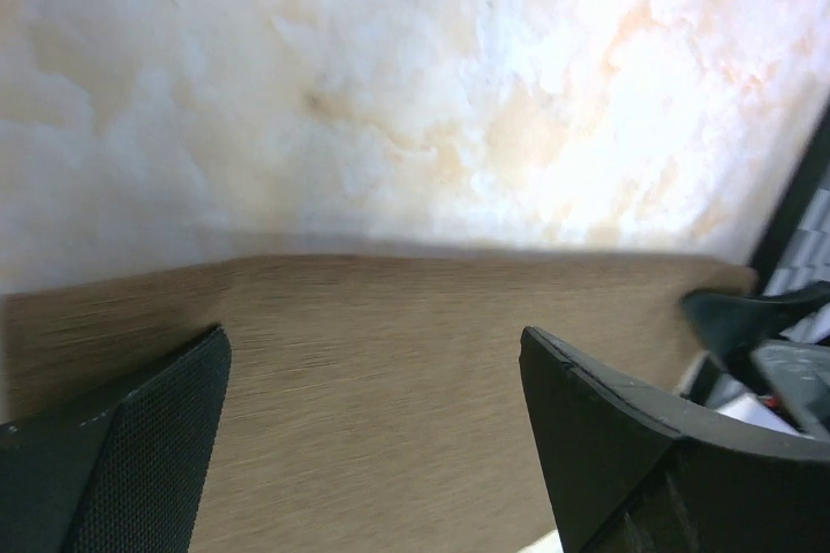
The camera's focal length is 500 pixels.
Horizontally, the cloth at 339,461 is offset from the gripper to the left.
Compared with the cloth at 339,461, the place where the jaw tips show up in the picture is higher.
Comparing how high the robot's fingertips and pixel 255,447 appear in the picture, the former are higher.
